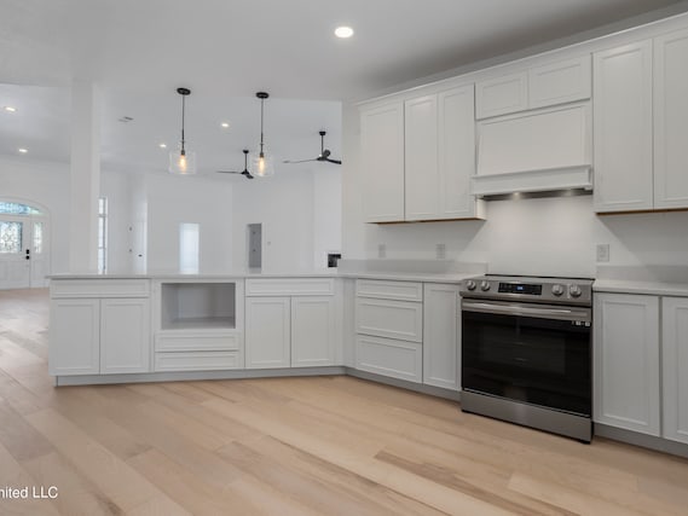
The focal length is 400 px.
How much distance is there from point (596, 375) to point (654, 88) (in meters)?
1.73

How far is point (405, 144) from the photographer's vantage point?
3.38 m

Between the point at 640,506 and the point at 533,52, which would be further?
the point at 533,52

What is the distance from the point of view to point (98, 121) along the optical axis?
155 inches

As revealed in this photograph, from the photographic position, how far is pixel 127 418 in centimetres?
266

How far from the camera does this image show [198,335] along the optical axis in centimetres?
349

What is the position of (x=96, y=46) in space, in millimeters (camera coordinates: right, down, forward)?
(-1935, -1651, 3134)

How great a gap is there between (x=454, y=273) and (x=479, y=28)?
1.85 m

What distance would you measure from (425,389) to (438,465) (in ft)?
3.72

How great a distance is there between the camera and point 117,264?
11.2 m

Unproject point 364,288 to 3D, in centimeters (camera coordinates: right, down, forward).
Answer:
(18, 26, 352)

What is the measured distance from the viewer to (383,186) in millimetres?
3519

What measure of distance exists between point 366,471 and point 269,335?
68.0 inches

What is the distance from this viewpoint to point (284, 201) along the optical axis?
35.2 ft

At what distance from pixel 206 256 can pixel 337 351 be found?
8.76 m

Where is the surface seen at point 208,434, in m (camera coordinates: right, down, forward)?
(-0.82, 1.07, 2.45)

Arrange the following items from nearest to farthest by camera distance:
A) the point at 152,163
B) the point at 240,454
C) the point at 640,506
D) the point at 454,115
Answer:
the point at 640,506 < the point at 240,454 < the point at 454,115 < the point at 152,163

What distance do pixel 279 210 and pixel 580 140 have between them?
882 centimetres

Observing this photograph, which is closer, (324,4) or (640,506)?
(640,506)

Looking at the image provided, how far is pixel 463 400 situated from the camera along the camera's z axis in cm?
287

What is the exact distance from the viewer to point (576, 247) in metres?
2.95

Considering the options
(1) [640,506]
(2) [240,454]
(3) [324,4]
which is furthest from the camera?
(3) [324,4]

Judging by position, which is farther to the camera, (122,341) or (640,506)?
(122,341)
